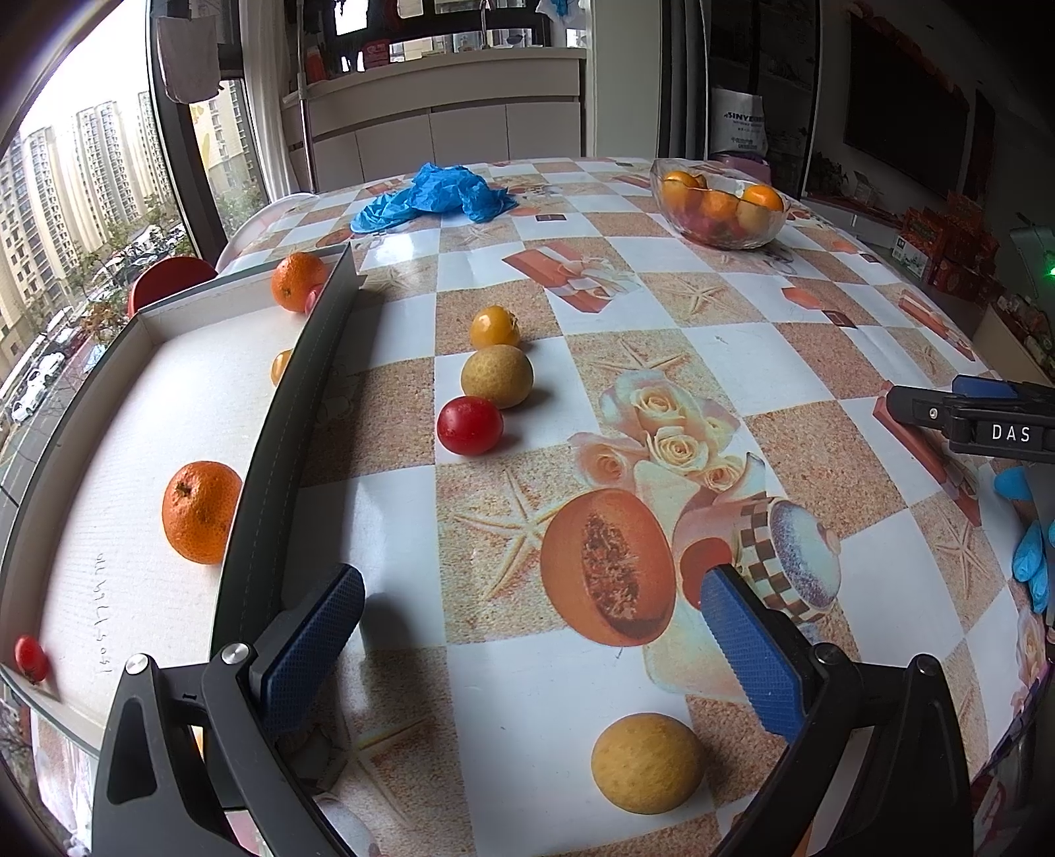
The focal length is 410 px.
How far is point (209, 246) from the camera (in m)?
0.849
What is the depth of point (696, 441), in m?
0.147
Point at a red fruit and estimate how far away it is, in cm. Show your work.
Pixel: (470, 424)
Opposite edges: (436, 425), (503, 425)
Size in pixels = 503 − 436 = 67 px
Real size ≈ 2.3 cm
Distance = focal length × real size ÷ size in pixels = 410 × 2.3 ÷ 67 = 14.1 cm
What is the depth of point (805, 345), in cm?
18.9
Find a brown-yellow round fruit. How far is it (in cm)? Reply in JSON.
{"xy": [646, 763], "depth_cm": 6.4}
